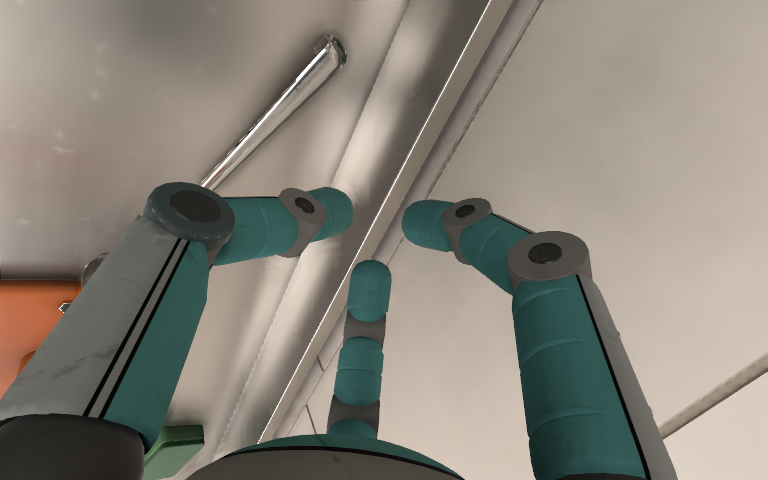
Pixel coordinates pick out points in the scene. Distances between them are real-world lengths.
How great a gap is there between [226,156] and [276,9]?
0.12 metres

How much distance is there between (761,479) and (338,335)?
0.32 metres

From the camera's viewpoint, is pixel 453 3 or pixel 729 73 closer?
pixel 729 73

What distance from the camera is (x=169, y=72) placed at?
246 mm

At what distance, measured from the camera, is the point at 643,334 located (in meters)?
0.16

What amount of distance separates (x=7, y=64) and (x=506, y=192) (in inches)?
12.73

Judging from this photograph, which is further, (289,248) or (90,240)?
(90,240)

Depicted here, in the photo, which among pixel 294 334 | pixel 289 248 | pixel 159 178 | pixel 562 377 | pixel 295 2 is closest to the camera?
pixel 562 377

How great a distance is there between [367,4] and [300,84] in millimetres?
88

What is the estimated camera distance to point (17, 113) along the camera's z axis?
223 millimetres

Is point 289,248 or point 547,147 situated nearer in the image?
point 289,248

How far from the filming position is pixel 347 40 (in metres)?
0.29

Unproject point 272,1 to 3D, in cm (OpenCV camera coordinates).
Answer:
(-8.2, -17.5, 24.7)

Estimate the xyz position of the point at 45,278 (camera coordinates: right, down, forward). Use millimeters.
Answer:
(-296, 34, 296)

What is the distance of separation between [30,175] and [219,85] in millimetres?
150

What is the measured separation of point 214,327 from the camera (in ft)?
1.40

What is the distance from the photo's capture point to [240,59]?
26.1 centimetres

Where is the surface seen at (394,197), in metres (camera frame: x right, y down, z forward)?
(0.009, -0.037, 0.295)

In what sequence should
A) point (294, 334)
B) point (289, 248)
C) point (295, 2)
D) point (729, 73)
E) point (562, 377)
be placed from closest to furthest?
point (562, 377), point (289, 248), point (729, 73), point (295, 2), point (294, 334)

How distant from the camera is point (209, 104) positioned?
0.886 ft

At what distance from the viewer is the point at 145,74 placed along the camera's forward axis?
0.788 ft

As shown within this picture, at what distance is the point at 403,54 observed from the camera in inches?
11.38

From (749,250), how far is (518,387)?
131mm
